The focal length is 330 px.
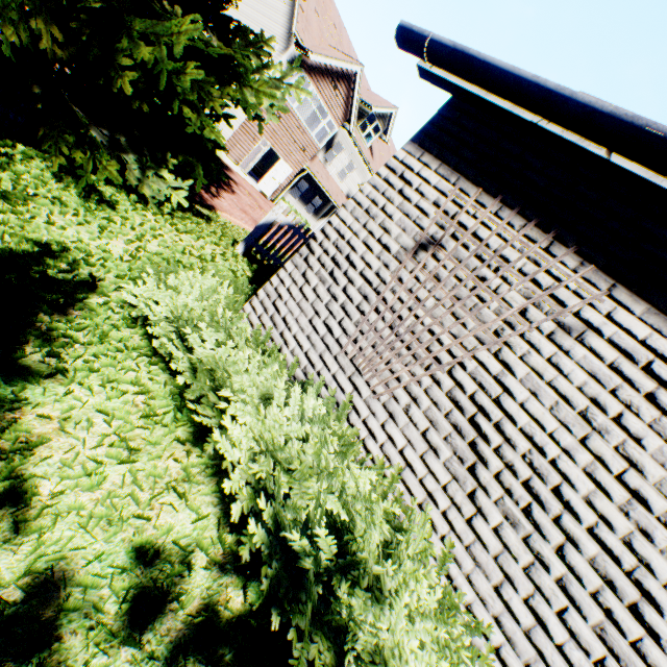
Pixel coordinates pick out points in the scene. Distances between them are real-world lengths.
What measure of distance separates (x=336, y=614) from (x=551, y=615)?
1.34 m

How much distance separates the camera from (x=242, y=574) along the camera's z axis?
2174mm

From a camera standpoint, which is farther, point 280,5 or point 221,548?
point 280,5

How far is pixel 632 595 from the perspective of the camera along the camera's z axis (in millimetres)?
1900

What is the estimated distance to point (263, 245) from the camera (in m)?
7.20

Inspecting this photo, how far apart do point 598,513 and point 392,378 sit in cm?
157

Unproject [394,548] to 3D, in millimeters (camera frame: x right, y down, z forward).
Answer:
(400, 1412, 2188)

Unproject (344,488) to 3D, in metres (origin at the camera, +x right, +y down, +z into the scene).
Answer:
(0.07, 0.98, 2.11)

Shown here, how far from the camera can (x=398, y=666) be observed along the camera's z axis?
1.71 m

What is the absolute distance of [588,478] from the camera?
83.3 inches

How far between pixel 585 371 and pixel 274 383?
2276 mm

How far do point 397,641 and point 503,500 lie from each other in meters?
1.08

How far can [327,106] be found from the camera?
19.8 meters

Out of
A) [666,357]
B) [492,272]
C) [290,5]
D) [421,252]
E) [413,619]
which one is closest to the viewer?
[413,619]

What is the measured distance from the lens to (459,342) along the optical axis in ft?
8.76

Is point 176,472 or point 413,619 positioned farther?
point 176,472

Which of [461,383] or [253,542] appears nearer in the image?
[253,542]

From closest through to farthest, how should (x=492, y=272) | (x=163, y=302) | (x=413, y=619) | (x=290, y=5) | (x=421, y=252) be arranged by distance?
(x=413, y=619) < (x=492, y=272) < (x=421, y=252) < (x=163, y=302) < (x=290, y=5)

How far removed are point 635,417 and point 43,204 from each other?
6379 millimetres

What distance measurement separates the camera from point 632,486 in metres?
2.01

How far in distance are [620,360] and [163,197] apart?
256 inches

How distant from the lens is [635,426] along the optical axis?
207 cm

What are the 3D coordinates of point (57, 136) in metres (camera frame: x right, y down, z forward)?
(-4.01, -2.87, 4.85)
